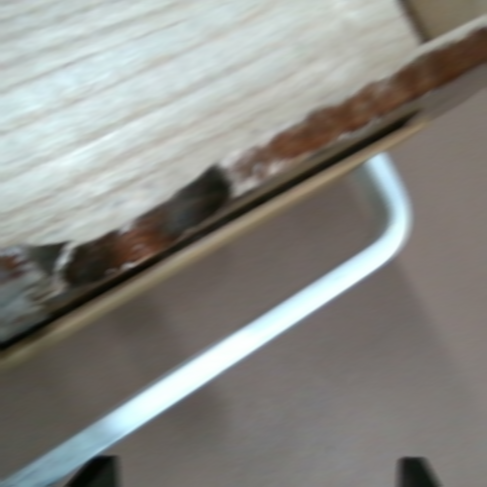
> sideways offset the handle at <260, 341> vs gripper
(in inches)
0.1 inches to the right
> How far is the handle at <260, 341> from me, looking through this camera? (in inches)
5.4 inches
